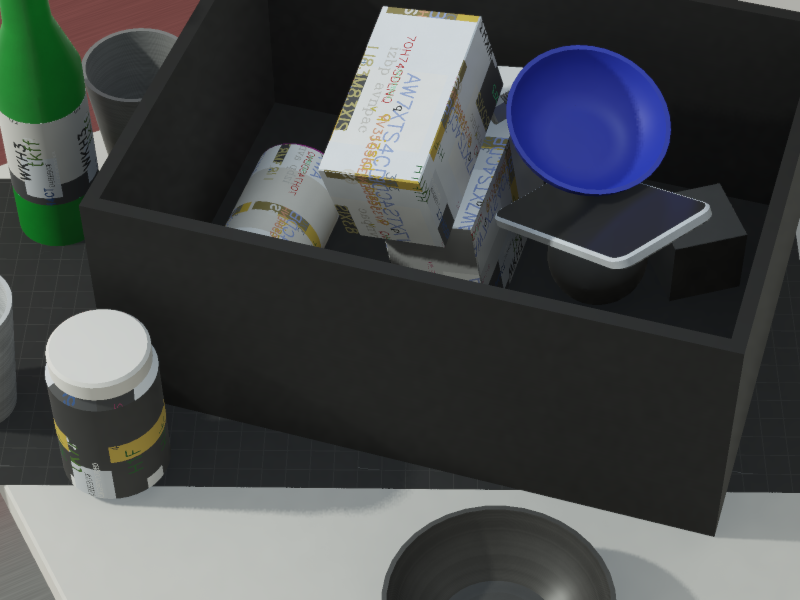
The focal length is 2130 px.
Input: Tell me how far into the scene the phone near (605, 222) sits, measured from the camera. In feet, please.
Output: ~4.3 feet
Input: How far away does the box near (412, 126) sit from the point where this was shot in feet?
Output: ~4.3 feet
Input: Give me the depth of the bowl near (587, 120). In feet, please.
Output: ~4.5 feet
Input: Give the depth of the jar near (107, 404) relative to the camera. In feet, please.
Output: ~4.1 feet
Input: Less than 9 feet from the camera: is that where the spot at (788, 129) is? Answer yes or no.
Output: yes
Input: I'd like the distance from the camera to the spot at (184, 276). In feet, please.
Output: ~4.2 feet
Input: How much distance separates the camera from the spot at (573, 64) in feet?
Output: ~4.5 feet
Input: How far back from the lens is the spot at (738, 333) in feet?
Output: ~3.9 feet
